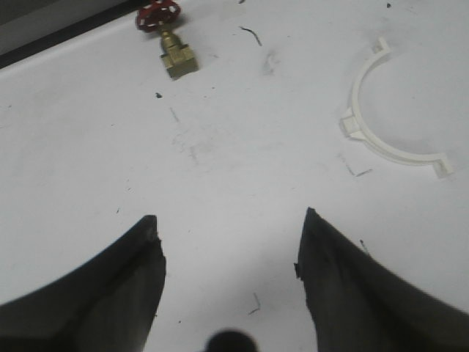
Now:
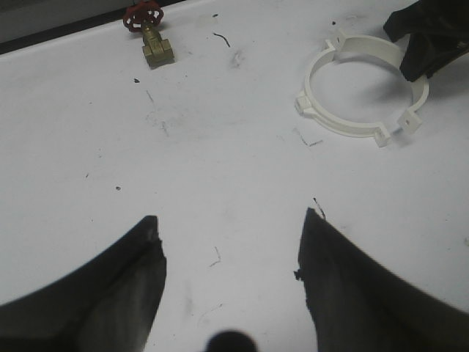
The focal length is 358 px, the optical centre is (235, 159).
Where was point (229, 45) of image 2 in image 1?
[260, 44]
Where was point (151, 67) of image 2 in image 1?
[173, 78]
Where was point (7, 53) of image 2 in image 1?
[14, 64]
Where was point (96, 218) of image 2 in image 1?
hidden
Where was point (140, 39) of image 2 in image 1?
[157, 40]
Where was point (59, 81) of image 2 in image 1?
[75, 99]
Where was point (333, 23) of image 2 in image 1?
[388, 5]
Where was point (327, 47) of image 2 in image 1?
[380, 47]
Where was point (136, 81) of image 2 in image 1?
[158, 95]
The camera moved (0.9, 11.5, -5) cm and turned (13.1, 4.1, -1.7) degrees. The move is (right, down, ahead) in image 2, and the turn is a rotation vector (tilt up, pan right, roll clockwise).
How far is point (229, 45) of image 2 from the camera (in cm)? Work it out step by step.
Match in image 1: (260, 44)
Lens distortion: small
Corrected for the turn = (260, 44) rotated by (-13.1, -4.1, 1.7) degrees = (236, 130)
Disparity in y = 130 − 45 = 85 px
Pixels from centre = 130 − 159 = -29 px
Depth = (focal length × move down − pixels from centre × move ahead) / disparity = (358 × 11.5 − (-29) × (-5)) / 85 = (4117 − 145) / 85 = 3972 / 85 = 46.7 cm
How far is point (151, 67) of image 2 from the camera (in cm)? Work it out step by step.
Match in image 1: (173, 78)
Lens distortion: small
Corrected for the turn = (173, 78) rotated by (-13.1, -4.1, 1.7) degrees = (149, 159)
Disparity in y = 159 − 67 = 92 px
Pixels from centre = 159 − 159 = 0 px
Depth = (focal length × move down − pixels from centre × move ahead) / disparity = (358 × 11.5 − 0 × (-5)) / 92 = (4117 − 0) / 92 = 4117 / 92 = 44.8 cm
